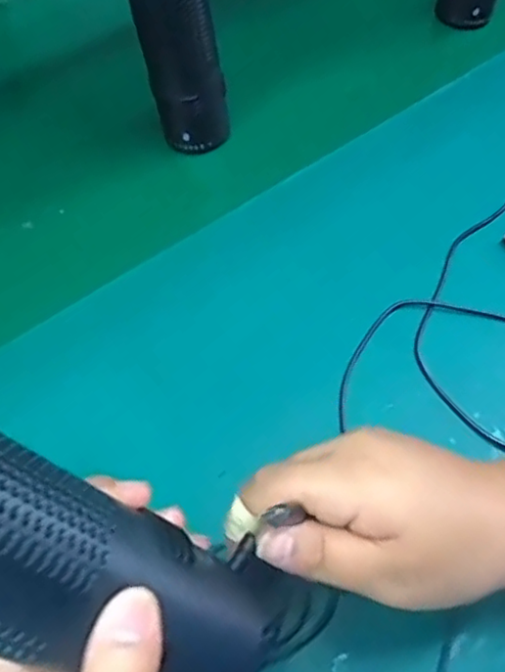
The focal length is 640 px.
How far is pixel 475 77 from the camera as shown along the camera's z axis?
0.54 metres

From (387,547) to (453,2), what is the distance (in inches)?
20.23

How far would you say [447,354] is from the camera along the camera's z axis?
40.6 centimetres

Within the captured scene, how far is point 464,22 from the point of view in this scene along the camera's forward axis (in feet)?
1.84

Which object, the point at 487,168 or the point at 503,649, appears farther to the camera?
the point at 487,168

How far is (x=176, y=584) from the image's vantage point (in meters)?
0.23

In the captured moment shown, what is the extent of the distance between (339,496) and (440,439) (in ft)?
0.49

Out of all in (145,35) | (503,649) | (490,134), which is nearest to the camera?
(503,649)

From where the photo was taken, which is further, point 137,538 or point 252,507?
point 252,507

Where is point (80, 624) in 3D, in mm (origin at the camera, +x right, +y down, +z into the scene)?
(-52, 87, 209)

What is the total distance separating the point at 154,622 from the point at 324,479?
0.09 metres

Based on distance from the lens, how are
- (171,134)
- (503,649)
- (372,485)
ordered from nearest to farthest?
(372,485) → (503,649) → (171,134)

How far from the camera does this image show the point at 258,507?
0.27 metres

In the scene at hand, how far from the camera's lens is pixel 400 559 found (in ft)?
0.83

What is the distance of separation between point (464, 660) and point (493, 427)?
126 millimetres

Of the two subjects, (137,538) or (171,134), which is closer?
(137,538)

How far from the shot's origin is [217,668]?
0.24 m

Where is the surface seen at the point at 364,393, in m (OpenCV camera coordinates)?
(0.070, 0.035, 0.399)

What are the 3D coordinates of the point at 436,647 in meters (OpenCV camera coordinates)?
(0.091, 0.151, 0.328)

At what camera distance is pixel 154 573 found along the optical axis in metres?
0.23

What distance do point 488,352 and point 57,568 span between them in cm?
30.3

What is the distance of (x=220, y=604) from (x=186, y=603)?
0.046ft

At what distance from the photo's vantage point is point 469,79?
539mm
